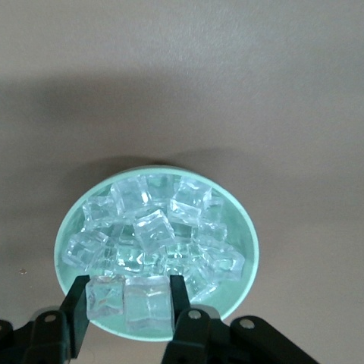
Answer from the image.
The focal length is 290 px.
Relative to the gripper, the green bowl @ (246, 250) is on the right.
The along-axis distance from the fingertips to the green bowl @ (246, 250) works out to 30 mm.
